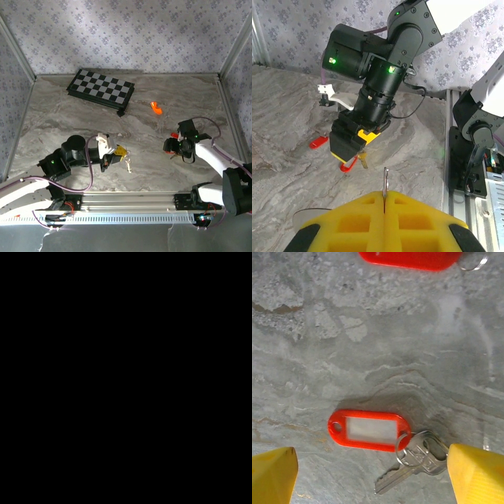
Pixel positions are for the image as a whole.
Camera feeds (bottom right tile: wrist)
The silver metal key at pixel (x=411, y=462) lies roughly 3.2cm from the fingertips.
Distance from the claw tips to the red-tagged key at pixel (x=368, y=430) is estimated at 2.4cm.
